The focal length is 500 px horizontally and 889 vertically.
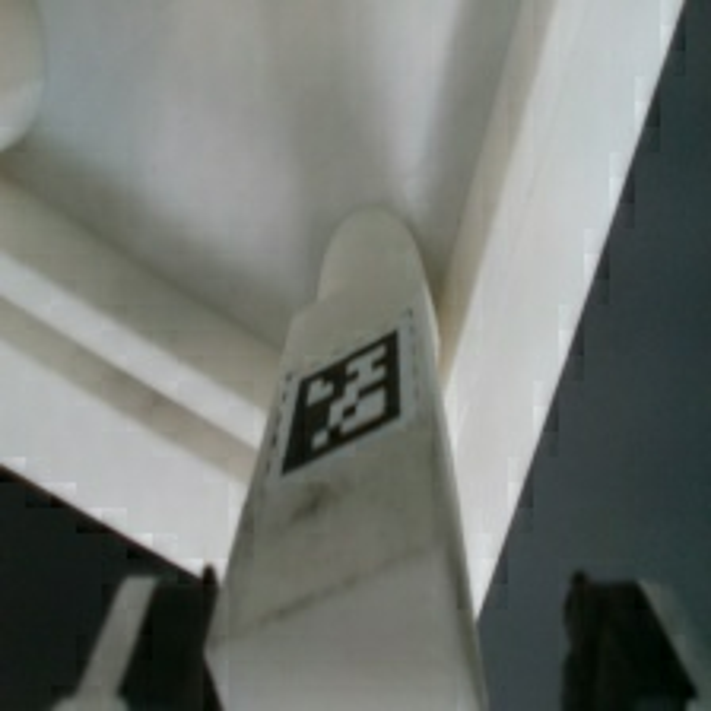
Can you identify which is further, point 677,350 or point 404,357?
point 677,350

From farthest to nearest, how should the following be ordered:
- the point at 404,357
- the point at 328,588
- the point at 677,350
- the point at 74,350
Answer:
the point at 677,350, the point at 74,350, the point at 404,357, the point at 328,588

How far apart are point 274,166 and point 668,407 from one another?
5.22 inches

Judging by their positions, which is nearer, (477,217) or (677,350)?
(477,217)

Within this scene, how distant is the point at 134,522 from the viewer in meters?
0.139

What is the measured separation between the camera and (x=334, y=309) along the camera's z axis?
0.112 meters

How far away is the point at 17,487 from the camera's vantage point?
0.167m

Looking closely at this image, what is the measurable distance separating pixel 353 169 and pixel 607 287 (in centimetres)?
8.1

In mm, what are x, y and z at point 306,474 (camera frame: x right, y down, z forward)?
(-8, 11, 77)

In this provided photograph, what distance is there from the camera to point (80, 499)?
137 mm

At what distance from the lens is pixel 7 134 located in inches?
5.20

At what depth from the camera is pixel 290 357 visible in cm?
10.7

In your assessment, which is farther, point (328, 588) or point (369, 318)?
point (369, 318)

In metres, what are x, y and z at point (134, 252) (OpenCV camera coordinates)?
(-0.066, -0.016, 0.148)

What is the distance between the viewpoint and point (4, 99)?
0.412ft

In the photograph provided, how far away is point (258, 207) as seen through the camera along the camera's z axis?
146 millimetres

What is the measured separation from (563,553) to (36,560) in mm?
182

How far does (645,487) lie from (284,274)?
0.127m

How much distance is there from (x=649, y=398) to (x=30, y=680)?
0.731ft

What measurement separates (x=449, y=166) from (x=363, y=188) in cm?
2.5

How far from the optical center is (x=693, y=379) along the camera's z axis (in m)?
0.162

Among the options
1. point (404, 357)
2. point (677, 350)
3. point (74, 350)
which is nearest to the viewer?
point (404, 357)

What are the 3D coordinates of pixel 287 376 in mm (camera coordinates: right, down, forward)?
(-15, 3, 102)
